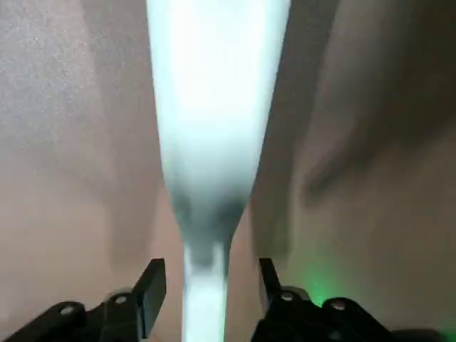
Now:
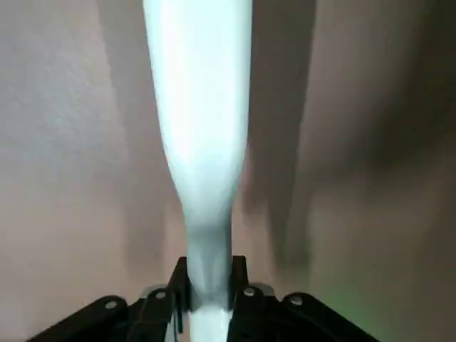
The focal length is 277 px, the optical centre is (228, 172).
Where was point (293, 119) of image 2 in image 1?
[279, 110]
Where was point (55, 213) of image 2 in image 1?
[11, 209]
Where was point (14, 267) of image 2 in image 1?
out of view
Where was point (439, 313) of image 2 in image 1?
[404, 280]
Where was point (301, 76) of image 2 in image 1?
[291, 62]
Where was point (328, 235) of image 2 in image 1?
[309, 222]
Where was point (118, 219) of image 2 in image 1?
[86, 213]
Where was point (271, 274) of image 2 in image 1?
[250, 257]
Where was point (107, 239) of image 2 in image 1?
[77, 231]
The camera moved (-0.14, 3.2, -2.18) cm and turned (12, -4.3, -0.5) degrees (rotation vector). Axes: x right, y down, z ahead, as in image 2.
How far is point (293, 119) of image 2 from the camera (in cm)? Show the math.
Match in image 1: (279, 110)
Lens distortion: small
With the camera's turn undone = (279, 110) rotated by (-12, 4.3, 0.5) degrees = (300, 169)
Disparity in y = 169 - 119 = 50 px
Pixels from centre = 169 - 172 = -3 px
Depth = (focal length * move down - pixels from centre * move ahead) / disparity = (277 * 3.2 - (-3) * (-2.18)) / 50 = (886.4 - 6.54) / 50 = 879.86 / 50 = 17.6 cm
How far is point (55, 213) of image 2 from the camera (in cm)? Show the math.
Match in image 1: (11, 209)
Lens distortion: small
With the camera's turn undone = (11, 209) rotated by (-12, 4.3, 0.5) degrees = (33, 265)
Disparity in y = 265 - 213 = 52 px
Pixels from centre = 265 - 172 = 93 px
Depth = (focal length * move down - pixels from centre * move ahead) / disparity = (277 * 3.2 - 93 * (-2.18)) / 52 = (886.4 - (-202.74)) / 52 = 1089.14 / 52 = 20.9 cm
